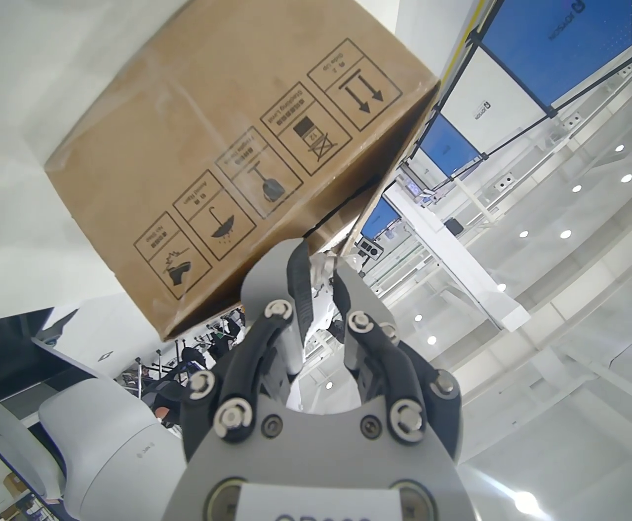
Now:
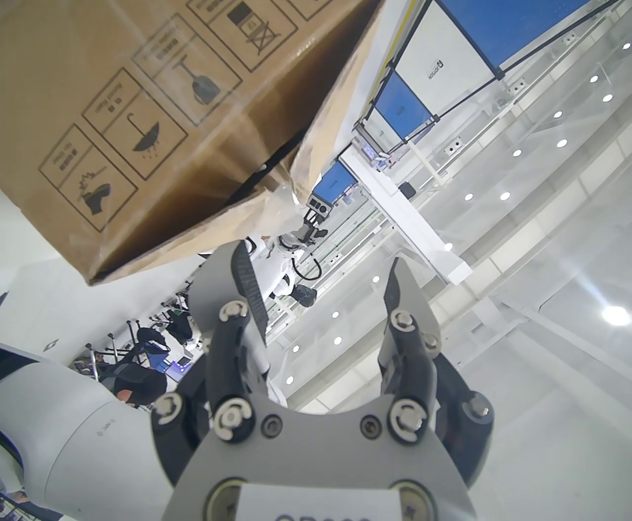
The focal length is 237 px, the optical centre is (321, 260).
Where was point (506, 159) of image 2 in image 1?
[565, 195]
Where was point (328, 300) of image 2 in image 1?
hidden
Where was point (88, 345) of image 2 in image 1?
[137, 359]
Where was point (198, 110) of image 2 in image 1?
[266, 206]
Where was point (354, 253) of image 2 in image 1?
[396, 289]
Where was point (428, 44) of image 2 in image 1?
[475, 86]
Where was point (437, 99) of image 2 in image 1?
[485, 138]
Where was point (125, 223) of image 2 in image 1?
[198, 294]
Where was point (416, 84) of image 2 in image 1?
[462, 125]
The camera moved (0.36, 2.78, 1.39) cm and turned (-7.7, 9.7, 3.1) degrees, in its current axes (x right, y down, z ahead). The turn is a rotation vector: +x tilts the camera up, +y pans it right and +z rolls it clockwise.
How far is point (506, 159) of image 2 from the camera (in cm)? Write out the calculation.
Match in image 1: (565, 195)
Lens distortion: too large to triangulate
Estimated depth ≈ 511.2 cm
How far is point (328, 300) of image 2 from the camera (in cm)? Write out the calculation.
Match in image 1: hidden, so can't triangulate
Estimated depth ≈ 701.5 cm
